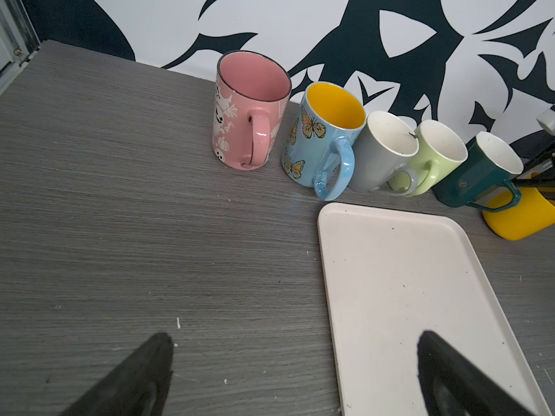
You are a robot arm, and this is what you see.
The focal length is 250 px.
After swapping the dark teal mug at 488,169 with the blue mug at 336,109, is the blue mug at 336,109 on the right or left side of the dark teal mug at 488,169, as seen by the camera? right
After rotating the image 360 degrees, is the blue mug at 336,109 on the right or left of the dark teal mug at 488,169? left
